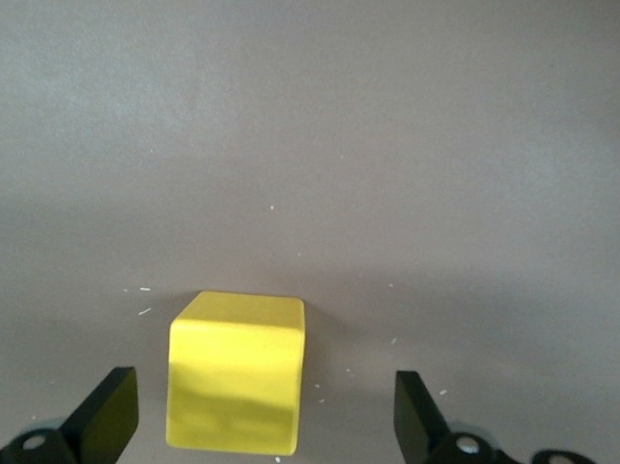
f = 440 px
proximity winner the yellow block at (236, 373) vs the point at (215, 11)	yellow block at (236, 373)
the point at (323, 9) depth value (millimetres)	195
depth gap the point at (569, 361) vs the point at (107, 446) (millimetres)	87
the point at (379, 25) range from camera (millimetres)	196
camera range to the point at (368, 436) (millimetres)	215
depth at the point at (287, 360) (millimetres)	160
